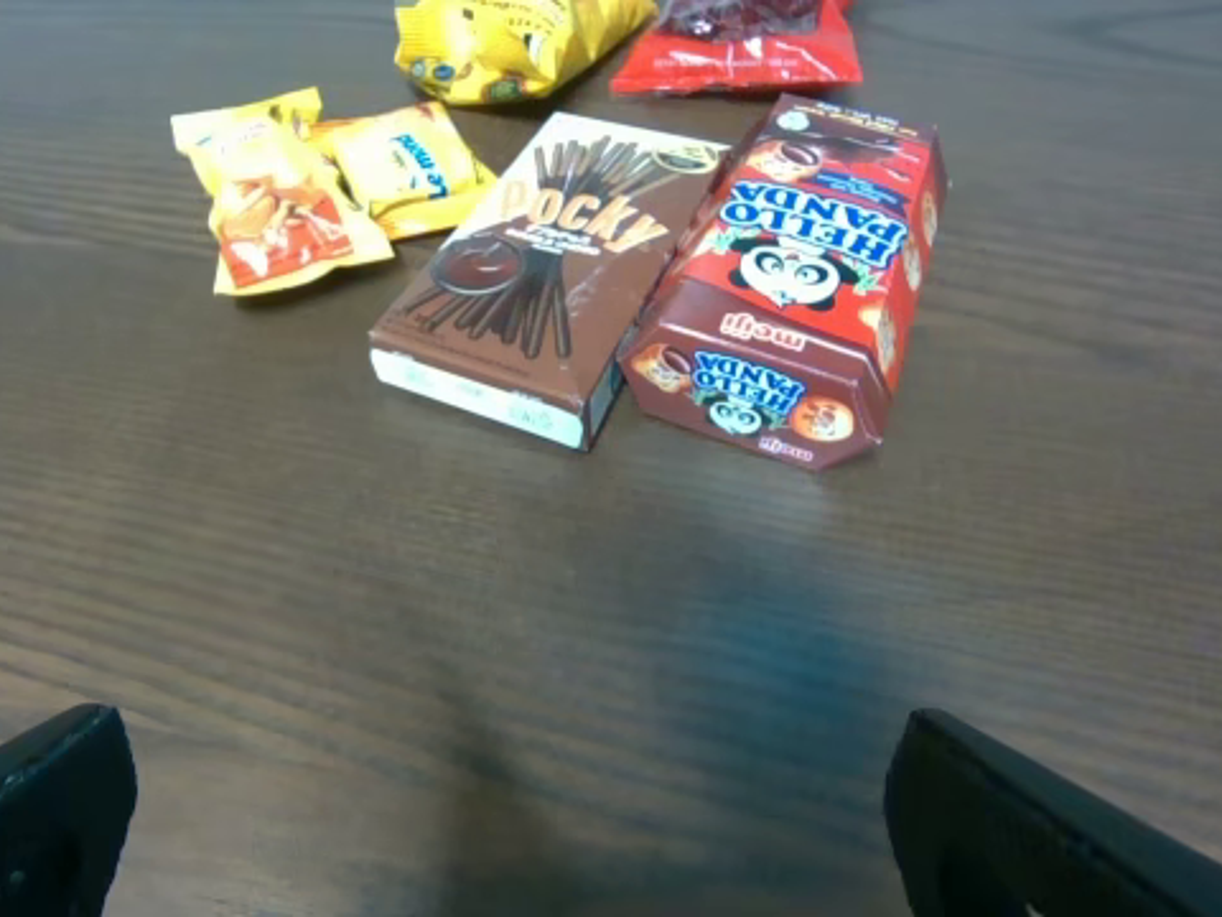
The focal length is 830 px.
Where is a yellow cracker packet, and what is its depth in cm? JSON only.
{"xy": [487, 49], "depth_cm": 35.4}
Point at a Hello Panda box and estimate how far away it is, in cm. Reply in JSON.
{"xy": [765, 352], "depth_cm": 23.4}
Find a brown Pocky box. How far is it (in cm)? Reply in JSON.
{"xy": [500, 332], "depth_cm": 26.3}
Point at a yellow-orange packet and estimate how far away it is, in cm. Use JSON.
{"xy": [421, 179], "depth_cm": 32.1}
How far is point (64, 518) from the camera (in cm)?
25.9
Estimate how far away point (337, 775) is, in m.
0.207
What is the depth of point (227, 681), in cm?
22.3
